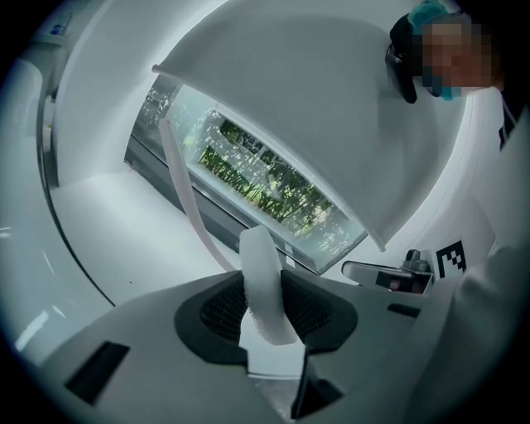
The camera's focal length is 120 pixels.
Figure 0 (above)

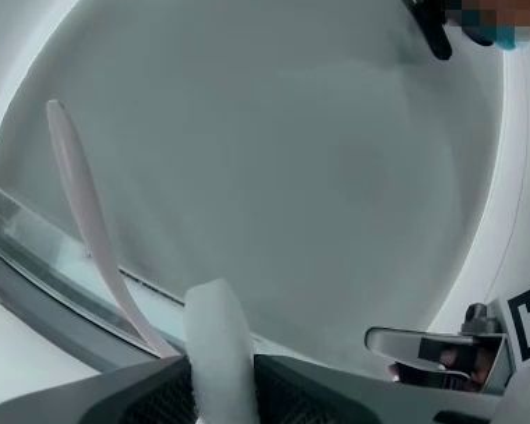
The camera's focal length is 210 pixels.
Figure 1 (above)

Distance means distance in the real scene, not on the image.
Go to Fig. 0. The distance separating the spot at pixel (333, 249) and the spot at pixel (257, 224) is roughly 0.384 meters.
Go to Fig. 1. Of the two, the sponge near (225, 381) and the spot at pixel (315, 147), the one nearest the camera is the sponge near (225, 381).
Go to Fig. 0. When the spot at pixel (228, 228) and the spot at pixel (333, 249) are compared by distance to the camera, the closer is the spot at pixel (228, 228).
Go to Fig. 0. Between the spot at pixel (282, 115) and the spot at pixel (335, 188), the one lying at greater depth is the spot at pixel (335, 188).
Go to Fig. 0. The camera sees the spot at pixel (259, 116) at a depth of 0.162 meters.
